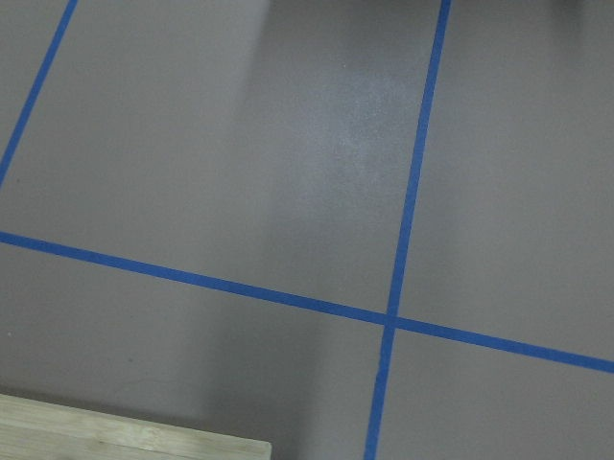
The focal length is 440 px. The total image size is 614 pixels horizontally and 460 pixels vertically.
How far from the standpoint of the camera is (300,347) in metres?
0.39

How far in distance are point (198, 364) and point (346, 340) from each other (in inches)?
5.21

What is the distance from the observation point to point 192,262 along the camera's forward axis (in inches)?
16.21

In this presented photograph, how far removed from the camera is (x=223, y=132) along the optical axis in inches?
17.47

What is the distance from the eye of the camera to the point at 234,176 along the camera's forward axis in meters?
0.43

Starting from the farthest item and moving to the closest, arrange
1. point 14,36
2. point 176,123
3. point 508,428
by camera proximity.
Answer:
1. point 14,36
2. point 176,123
3. point 508,428

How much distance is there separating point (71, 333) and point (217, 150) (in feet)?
0.70

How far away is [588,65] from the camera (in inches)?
17.87

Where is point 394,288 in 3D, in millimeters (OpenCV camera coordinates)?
(79, 55, 401)

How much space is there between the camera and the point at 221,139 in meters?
0.44

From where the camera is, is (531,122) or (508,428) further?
(531,122)

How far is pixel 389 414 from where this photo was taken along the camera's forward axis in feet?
1.23

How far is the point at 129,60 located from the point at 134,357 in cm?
30.4

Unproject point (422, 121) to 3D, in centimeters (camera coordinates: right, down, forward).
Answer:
(11.5, -10.7, 44.2)

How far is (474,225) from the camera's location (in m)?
0.41

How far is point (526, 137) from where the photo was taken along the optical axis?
435 mm

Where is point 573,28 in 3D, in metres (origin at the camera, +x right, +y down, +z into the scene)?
(0.281, -0.212, 0.465)

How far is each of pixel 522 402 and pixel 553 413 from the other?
0.086ft

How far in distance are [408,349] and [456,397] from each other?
5.5 cm

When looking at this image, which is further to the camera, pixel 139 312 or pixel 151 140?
pixel 151 140

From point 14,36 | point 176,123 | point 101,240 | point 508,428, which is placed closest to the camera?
point 508,428

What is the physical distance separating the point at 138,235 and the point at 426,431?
12.25 inches

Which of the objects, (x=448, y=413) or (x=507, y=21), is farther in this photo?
(x=507, y=21)
